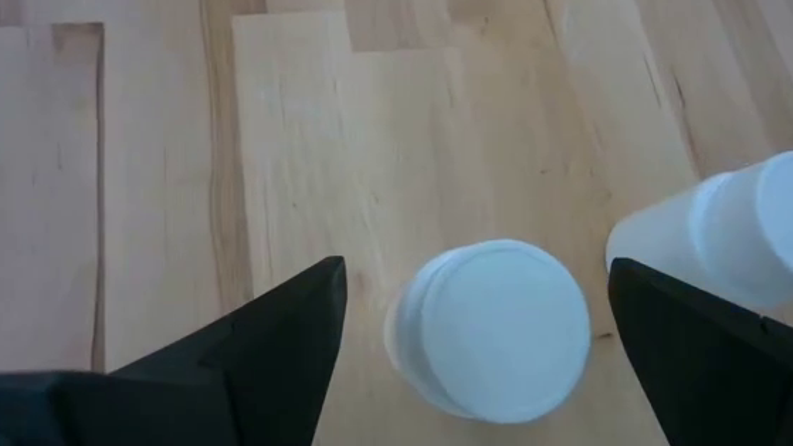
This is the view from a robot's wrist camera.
fingertip-to-white cap at [790, 240] lateral offset (centimeters; count left as positive) ... -7
fingertips → the pale round cap at [507, 320] (centimeters) ... 2
